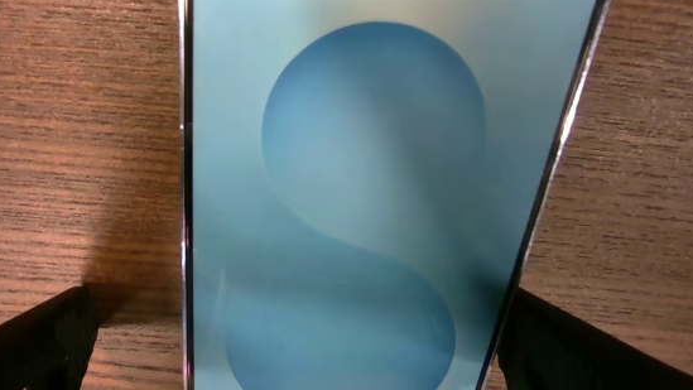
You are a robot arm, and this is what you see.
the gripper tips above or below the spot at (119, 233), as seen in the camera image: Below.
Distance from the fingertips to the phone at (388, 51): 0.061 meters.
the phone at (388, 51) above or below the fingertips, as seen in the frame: Above.
